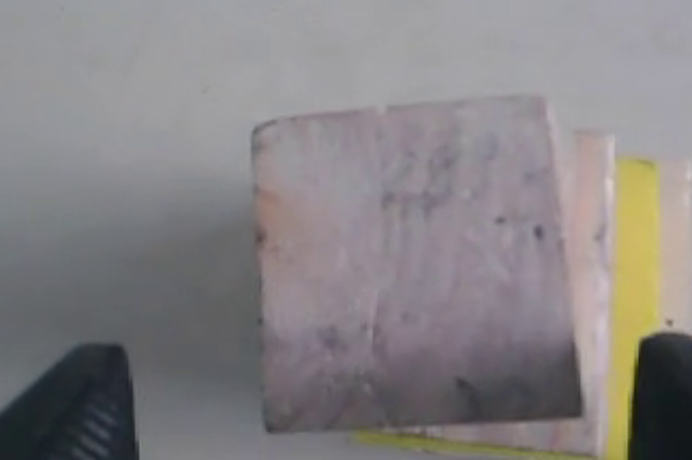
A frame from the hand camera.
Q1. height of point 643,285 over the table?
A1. 13.5 cm

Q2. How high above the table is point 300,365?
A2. 22.6 cm

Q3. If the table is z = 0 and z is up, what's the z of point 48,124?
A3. 0.0 cm

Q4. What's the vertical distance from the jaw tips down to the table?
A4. 23.4 cm

